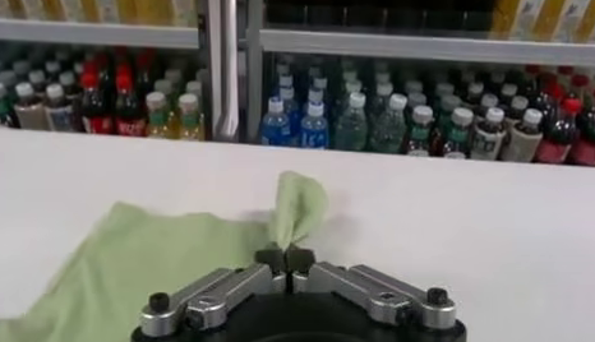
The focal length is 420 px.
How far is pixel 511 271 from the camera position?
0.398 m

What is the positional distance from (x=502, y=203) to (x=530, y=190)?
0.050 m

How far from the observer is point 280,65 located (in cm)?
83.1

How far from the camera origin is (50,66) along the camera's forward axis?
2.714 feet

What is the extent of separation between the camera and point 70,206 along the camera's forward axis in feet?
1.455

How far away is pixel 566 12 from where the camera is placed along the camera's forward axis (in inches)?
29.20

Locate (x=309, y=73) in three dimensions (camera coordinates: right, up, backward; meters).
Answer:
(0.023, 0.193, -0.824)

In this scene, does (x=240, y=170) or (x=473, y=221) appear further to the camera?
(x=240, y=170)

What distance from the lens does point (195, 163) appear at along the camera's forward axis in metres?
0.520

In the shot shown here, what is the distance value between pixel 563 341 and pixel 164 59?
2.561 ft

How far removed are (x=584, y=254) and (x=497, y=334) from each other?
0.497 feet

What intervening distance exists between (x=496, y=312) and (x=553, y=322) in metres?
0.044

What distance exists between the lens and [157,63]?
0.835 m

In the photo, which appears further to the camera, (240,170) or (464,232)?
(240,170)

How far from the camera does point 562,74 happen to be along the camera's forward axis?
848 mm

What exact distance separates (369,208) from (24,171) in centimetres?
41.4

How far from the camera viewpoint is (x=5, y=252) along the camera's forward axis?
38.5cm

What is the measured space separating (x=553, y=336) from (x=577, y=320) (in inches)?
1.27

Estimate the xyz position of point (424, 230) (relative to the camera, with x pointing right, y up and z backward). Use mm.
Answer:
(130, -61, -438)

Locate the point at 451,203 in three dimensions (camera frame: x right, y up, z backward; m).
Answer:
(0.170, -0.036, -0.475)
